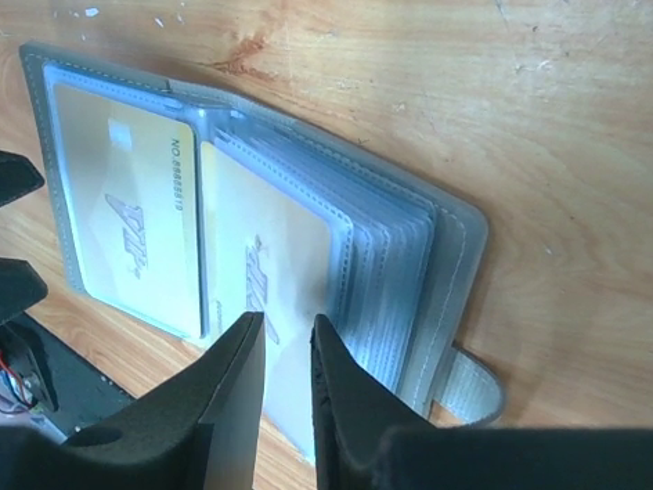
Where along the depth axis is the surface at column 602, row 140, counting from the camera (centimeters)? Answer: 10.8cm or so.
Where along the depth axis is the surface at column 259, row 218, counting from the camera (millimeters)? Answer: Depth: 156mm.
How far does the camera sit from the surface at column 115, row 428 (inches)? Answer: Around 3.0in.
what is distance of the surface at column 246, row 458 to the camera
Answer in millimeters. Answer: Somewhere near 111mm.
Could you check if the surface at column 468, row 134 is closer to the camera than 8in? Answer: yep
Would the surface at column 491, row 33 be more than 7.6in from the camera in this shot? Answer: nope
